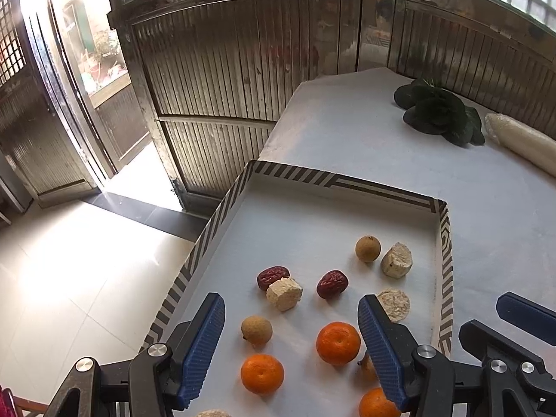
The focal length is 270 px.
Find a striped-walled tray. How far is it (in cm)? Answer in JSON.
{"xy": [443, 329], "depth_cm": 18.3}
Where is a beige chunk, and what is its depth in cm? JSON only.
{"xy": [285, 292], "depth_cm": 20.7}
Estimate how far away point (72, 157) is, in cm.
123.0
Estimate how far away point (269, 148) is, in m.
0.390
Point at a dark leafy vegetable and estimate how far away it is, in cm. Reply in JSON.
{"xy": [433, 109], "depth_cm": 37.9}
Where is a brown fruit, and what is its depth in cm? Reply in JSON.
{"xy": [333, 282], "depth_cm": 21.9}
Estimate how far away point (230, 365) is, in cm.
19.5
